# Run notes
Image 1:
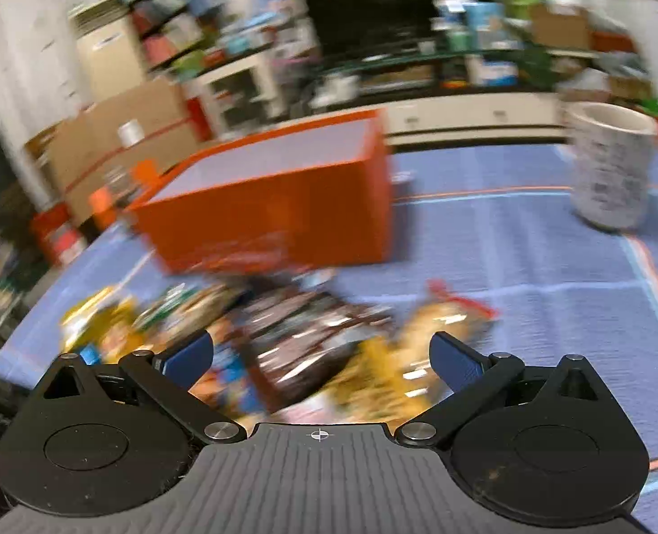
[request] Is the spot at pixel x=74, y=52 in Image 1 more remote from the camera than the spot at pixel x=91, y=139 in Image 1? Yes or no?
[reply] Yes
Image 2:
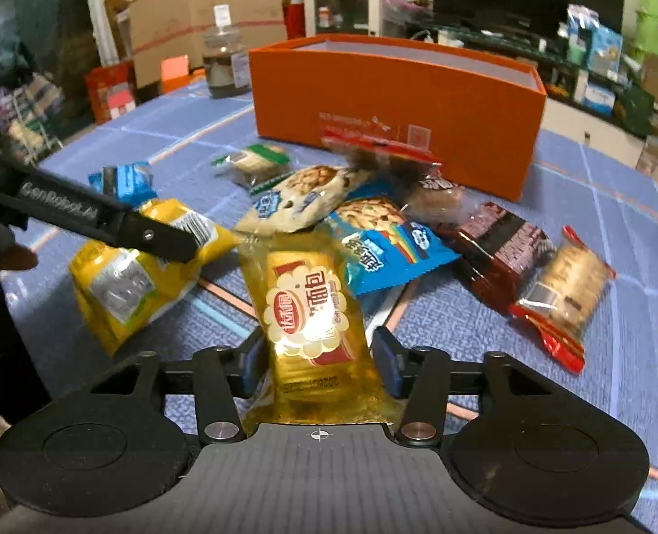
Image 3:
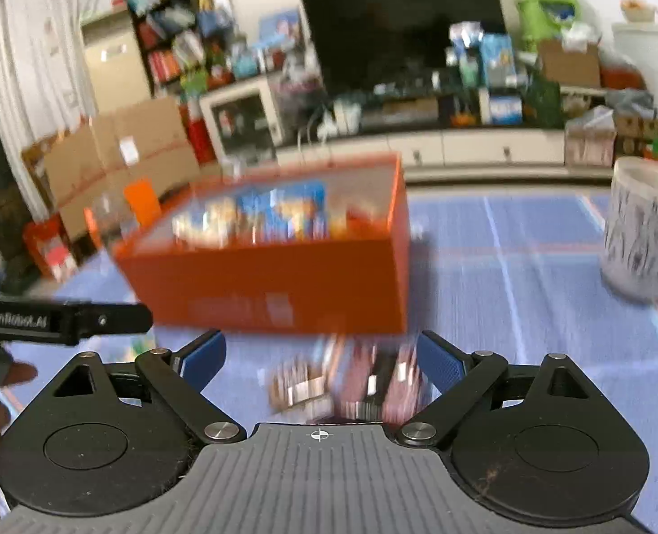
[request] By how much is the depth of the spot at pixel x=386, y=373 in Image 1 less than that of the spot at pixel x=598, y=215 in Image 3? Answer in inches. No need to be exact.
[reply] 6in
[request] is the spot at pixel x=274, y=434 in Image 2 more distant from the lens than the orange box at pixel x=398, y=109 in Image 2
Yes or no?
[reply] No
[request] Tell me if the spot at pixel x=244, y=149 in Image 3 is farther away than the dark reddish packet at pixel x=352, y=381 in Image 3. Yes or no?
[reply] Yes
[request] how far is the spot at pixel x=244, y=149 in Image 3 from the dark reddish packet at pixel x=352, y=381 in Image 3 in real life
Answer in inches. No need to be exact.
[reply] Roughly 73in
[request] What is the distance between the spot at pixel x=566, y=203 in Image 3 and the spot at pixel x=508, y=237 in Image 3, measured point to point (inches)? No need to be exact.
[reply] Roughly 6in
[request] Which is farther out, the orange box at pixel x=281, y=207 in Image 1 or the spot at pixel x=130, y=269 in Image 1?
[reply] The spot at pixel x=130, y=269 in Image 1
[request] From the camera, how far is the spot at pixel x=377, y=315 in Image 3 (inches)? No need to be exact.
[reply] Roughly 10in
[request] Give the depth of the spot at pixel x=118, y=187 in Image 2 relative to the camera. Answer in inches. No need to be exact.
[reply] Roughly 10in
